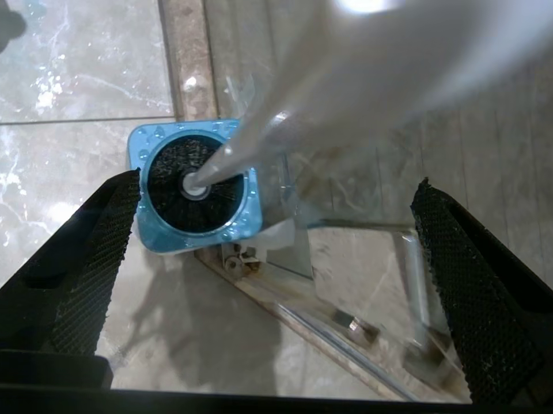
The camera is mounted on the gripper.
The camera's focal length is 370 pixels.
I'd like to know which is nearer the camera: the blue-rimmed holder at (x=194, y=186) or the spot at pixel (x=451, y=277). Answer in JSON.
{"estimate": "spot at pixel (x=451, y=277)"}
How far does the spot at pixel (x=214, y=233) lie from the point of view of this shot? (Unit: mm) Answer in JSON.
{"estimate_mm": 305}
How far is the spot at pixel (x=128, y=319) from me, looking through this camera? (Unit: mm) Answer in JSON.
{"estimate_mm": 437}
